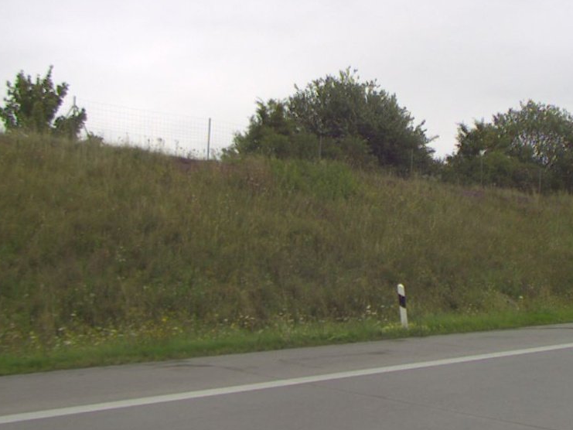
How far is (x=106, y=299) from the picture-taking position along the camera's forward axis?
15.5 meters

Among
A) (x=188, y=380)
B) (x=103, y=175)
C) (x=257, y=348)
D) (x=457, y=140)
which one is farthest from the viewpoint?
(x=457, y=140)

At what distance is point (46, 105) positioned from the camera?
105ft

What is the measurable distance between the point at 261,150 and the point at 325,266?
12.0 metres

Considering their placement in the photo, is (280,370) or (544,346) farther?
(544,346)

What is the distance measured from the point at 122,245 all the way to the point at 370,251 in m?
8.10

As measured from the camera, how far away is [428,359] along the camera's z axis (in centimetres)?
1134

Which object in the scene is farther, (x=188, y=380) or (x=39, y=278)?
(x=39, y=278)

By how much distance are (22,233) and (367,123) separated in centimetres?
2282

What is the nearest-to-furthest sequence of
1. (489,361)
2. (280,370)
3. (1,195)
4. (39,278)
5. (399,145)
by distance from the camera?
(280,370) → (489,361) → (39,278) → (1,195) → (399,145)

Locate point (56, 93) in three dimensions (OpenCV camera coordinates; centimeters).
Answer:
(-953, -486, 3249)

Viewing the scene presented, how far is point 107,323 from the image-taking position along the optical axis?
14.9 meters

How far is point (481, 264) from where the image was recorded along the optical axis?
26038 millimetres

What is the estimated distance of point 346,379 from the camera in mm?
9525

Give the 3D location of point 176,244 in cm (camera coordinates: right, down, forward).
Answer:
(-276, 73, 1946)

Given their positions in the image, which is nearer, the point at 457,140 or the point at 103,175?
the point at 103,175

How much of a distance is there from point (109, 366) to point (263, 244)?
10844 millimetres

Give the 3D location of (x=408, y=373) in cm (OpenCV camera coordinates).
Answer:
(162, 200, 998)

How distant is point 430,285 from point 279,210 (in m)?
5.37

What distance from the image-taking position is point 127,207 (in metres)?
20.3

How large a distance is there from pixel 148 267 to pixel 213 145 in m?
12.4

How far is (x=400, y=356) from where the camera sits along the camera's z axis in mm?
11661

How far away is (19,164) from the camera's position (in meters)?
21.1
